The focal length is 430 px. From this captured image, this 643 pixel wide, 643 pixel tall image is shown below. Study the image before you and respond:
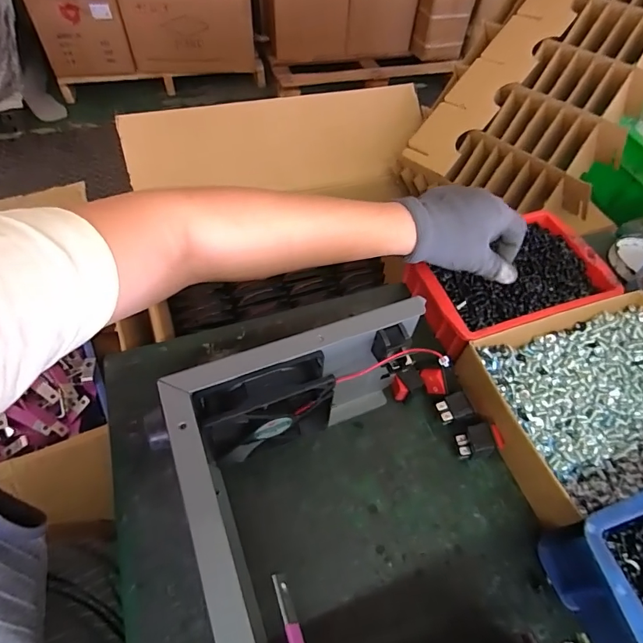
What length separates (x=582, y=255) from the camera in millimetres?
469

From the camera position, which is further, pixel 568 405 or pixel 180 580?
pixel 568 405

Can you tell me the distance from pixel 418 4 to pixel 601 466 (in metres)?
2.221

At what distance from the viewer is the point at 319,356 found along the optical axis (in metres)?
0.303

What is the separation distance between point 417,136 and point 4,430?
2.499ft

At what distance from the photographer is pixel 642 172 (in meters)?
0.678

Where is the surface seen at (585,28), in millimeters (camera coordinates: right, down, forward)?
(418, -464, 655)

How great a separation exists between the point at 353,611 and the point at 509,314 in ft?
0.940

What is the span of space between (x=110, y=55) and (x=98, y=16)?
14.2 cm

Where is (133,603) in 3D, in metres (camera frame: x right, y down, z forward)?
(-0.134, 0.201, 0.321)

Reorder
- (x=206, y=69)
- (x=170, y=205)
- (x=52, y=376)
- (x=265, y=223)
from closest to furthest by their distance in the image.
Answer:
(x=170, y=205)
(x=265, y=223)
(x=52, y=376)
(x=206, y=69)

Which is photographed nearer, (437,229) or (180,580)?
(180,580)

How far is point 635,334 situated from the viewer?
0.429 meters

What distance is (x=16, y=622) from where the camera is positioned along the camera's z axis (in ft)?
0.747

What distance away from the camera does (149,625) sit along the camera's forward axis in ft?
1.030

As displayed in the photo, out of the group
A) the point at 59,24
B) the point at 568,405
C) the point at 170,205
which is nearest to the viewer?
the point at 170,205

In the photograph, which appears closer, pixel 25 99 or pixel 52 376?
pixel 52 376

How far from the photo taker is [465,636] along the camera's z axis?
316mm

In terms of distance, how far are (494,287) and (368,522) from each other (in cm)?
24.9

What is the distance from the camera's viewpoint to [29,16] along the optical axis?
1.635 m

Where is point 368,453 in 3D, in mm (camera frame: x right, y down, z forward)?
(42, 115, 385)

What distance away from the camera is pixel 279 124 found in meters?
0.777

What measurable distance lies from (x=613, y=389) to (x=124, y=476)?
17.63 inches
